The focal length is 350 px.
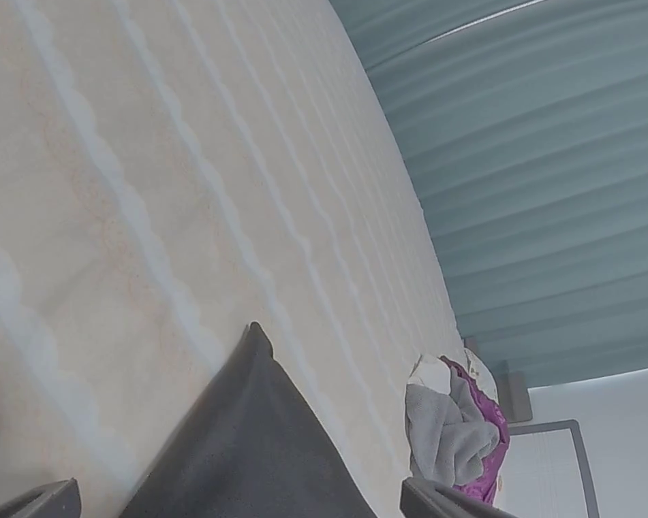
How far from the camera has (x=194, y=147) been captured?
0.220 metres

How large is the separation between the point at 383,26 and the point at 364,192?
117.8 centimetres

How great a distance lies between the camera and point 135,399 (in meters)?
0.129

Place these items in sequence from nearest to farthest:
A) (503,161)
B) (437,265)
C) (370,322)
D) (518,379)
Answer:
(370,322) < (437,265) < (503,161) < (518,379)

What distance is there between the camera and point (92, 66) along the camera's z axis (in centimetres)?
16.0

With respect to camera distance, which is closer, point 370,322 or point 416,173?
point 370,322

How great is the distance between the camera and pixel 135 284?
0.490ft

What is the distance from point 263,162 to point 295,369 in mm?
173

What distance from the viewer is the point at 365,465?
317 mm

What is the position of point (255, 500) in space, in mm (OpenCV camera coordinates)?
(-30, 121, 150)

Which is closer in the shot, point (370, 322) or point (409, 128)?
point (370, 322)

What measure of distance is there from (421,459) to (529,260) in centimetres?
137.9

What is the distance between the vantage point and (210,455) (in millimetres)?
138

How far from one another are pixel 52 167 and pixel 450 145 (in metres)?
1.559

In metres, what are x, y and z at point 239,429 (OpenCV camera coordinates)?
(-0.040, 0.085, 0.159)

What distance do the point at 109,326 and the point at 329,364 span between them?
0.674 feet

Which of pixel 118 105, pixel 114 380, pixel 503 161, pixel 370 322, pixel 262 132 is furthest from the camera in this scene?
pixel 503 161

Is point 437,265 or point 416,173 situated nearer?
point 437,265

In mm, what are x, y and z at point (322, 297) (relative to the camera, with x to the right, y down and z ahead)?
(-1, 34, 323)

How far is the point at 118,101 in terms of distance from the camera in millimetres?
171

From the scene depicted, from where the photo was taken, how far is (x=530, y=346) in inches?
66.21

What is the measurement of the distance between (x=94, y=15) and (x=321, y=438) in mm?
320

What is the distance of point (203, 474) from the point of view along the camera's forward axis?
13.0 cm
